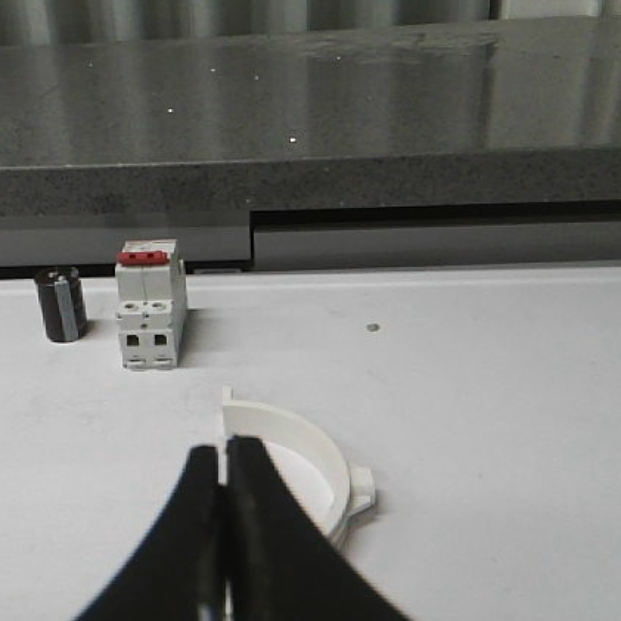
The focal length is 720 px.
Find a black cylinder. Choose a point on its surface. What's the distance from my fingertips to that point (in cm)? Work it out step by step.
Where the fingertips would meet: pixel (236, 499), depth ≈ 11.7 cm
Black cylinder: pixel (61, 304), depth ≈ 49.3 cm
Forward = object depth - fingertip depth = 49.3 - 11.7 = 37.6 cm
Right of the fingertips ≈ -10.9 cm
Down from the fingertips ≈ -2.9 cm
Total distance = √(forward² + right² + down²) = √(37.6² + (-10.9)² + (-2.9)²) = 39.3 cm
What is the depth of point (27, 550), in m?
0.343
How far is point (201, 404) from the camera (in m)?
0.434
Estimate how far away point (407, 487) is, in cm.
36.4
